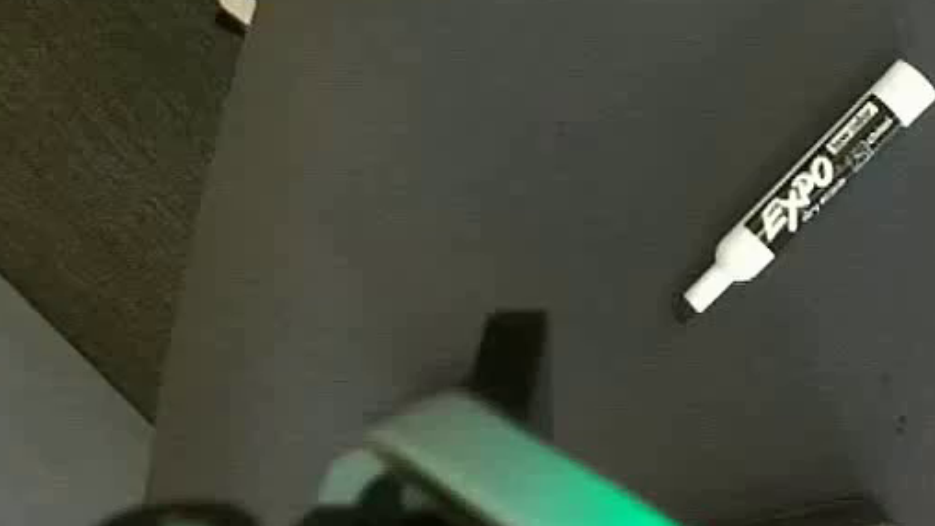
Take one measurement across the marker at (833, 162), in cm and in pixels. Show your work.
True span: about 11.9 cm
Endpoints: (685, 311), (922, 74)
Span in the image = sqrt((922 - 685)^2 + (311 - 74)^2) = 335 px
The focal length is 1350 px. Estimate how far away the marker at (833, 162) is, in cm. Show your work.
Distance = focal length * true span / span in the image = 1350 * 11.9 / 335 = 48.0 cm
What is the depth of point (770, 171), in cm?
47.9
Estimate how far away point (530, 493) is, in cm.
10.3
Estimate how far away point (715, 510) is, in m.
0.491
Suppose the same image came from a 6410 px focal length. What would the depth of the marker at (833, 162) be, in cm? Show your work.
Distance = focal length * true span / span in the image = 6410 * 11.9 / 335 = 227.7 cm
